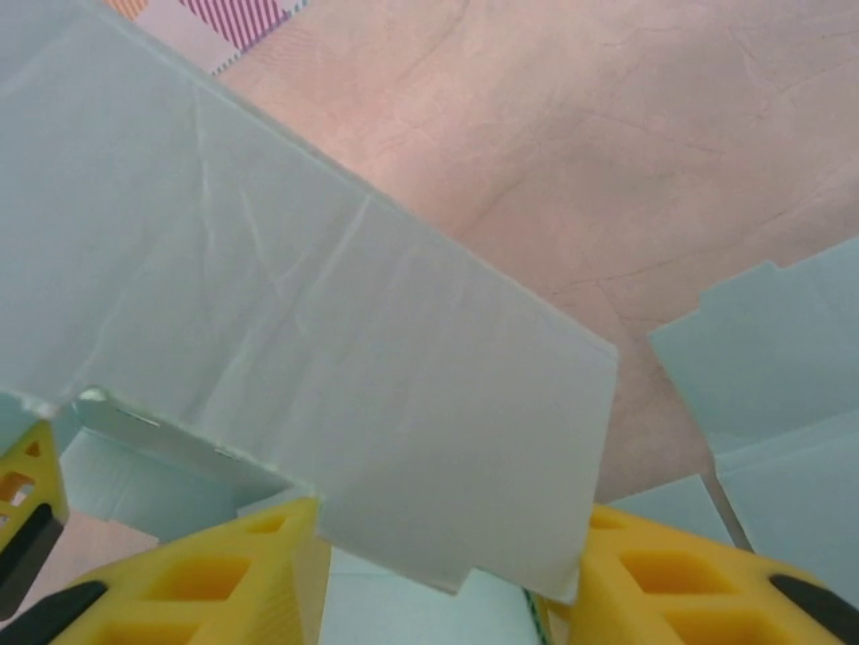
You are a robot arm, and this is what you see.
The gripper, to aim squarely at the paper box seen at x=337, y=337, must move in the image up.
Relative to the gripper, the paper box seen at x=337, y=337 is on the left.
